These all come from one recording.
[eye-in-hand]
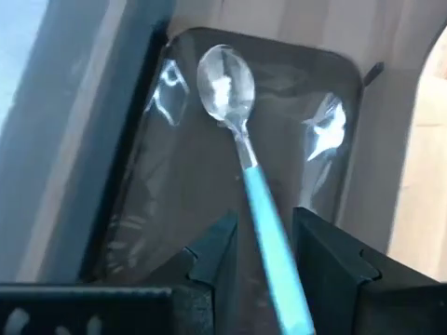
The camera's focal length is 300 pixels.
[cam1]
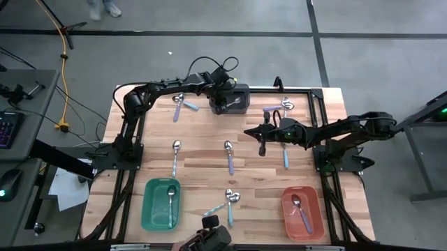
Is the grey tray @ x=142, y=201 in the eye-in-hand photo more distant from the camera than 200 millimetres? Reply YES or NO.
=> NO
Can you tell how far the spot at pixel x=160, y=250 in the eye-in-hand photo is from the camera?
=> Roughly 167 millimetres
